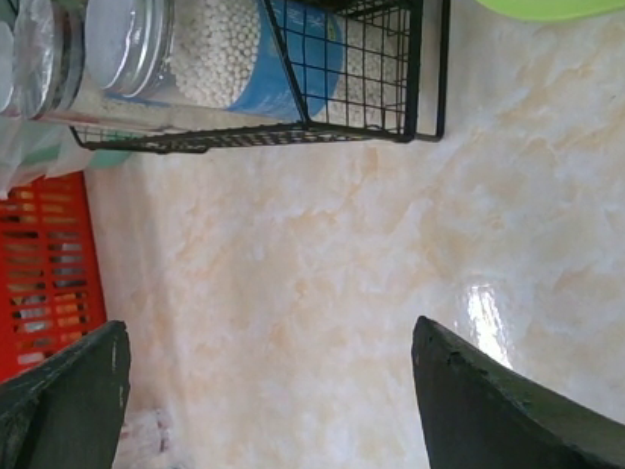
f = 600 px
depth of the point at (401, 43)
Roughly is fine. The depth is 0.32 metres.
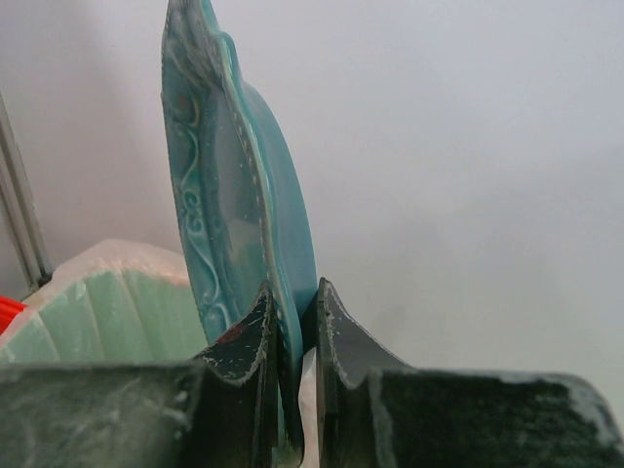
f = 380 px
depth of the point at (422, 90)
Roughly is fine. The depth is 0.34 metres.
